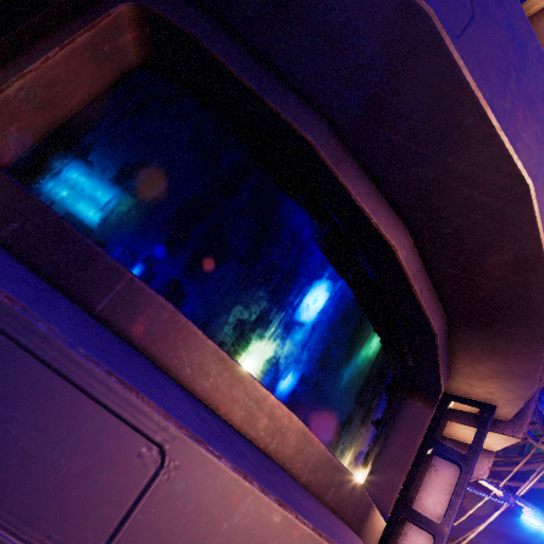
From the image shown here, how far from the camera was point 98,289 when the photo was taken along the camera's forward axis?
1311 mm

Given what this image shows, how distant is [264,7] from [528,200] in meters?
1.44

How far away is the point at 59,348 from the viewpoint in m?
0.75

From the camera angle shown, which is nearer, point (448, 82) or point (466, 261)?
point (448, 82)

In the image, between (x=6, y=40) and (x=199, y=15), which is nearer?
(x=6, y=40)

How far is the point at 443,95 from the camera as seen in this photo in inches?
68.8

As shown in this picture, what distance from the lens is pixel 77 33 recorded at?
1664mm

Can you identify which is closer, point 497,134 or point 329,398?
point 497,134

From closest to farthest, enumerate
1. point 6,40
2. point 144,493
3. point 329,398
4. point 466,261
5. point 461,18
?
1. point 144,493
2. point 6,40
3. point 461,18
4. point 329,398
5. point 466,261

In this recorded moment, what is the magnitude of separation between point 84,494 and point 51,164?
147 cm

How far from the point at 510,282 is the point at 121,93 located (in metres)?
2.24

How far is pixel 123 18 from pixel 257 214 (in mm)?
1047

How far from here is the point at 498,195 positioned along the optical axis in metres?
1.93

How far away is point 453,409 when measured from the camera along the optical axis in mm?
3425

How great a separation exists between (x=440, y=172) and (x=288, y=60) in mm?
868

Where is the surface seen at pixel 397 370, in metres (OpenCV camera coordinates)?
(0.82, 0.67, 2.61)

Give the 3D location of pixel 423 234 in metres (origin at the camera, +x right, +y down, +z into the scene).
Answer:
(0.80, -0.18, 2.19)

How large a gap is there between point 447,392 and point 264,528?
9.12 ft

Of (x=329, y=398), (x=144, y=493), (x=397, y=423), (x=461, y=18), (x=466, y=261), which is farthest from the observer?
(x=397, y=423)

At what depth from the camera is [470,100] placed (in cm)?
173

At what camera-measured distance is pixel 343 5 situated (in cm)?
168

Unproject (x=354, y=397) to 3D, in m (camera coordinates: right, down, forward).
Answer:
(0.47, 0.73, 2.22)

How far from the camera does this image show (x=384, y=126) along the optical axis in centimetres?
190
